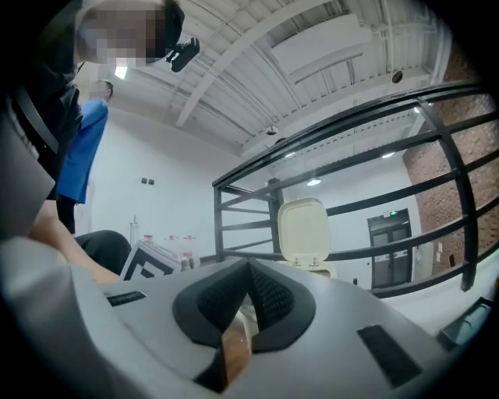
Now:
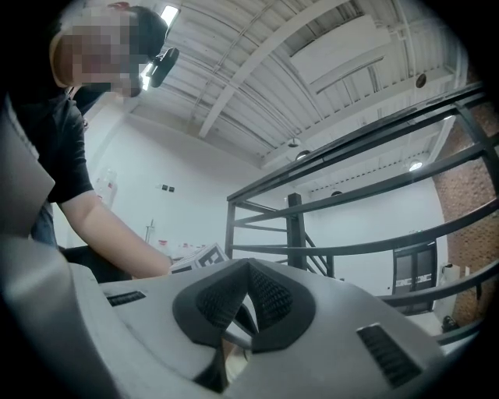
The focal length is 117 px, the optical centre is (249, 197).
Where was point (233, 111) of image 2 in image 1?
[212, 99]
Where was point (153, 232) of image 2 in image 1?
[136, 228]
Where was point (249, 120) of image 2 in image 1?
[228, 108]
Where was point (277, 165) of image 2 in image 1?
[256, 153]
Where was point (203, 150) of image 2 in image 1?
[181, 139]
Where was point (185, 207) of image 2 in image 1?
[167, 199]
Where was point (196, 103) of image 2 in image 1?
[173, 91]
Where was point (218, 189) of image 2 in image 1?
[199, 179]
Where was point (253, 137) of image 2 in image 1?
[232, 125]
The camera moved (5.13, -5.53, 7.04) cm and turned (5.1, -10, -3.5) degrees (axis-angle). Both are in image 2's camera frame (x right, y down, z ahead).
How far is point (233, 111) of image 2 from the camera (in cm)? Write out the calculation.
Same point in image 1: (212, 99)
Lens distortion: too large to triangulate
Depth ≈ 224.1 cm
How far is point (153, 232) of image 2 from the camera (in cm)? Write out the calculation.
Same point in image 1: (136, 228)
Lens distortion: too large to triangulate
Depth ≈ 164.6 cm
